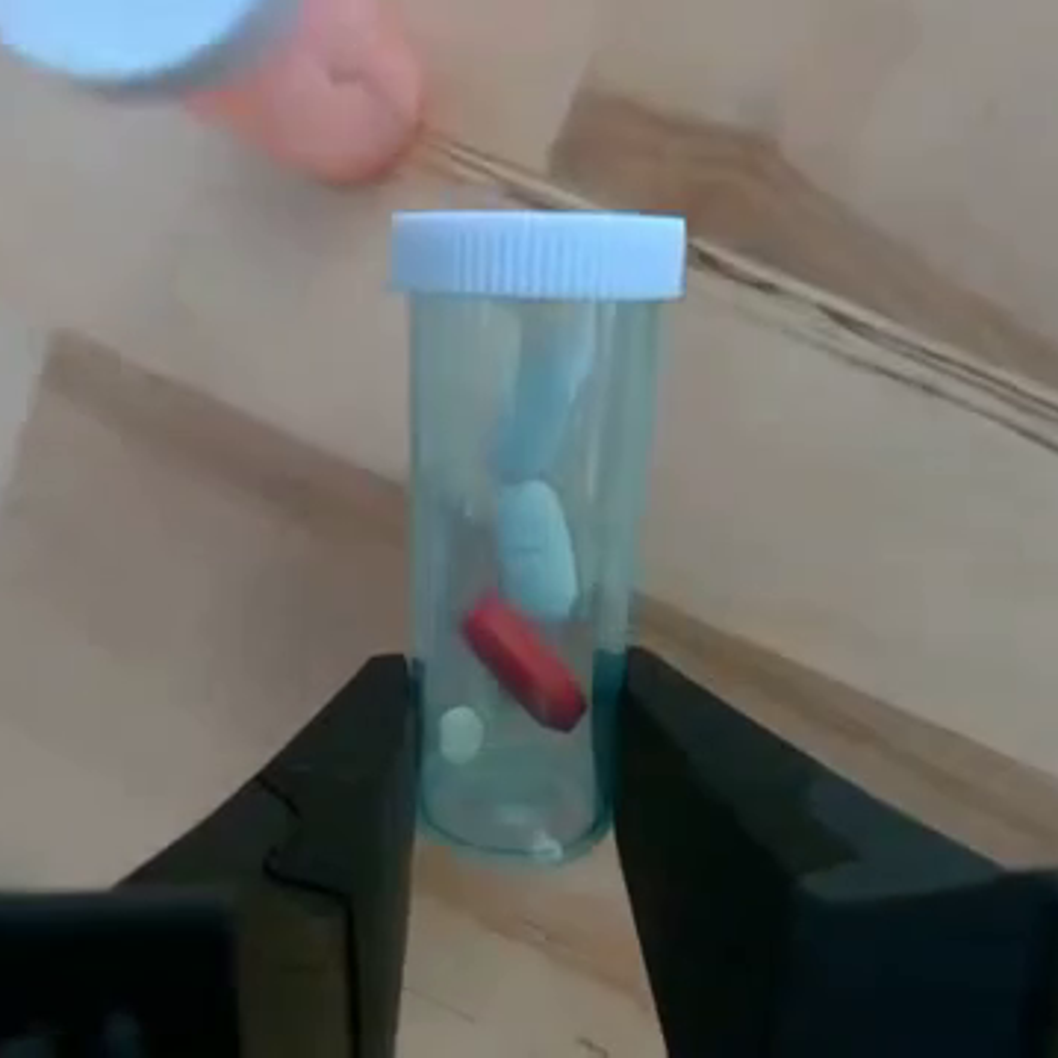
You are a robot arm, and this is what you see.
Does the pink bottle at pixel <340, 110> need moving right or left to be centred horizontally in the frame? Right
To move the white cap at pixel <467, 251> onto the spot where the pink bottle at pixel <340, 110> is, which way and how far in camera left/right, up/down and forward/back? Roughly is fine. Left by 1cm; up by 2cm; forward by 3cm
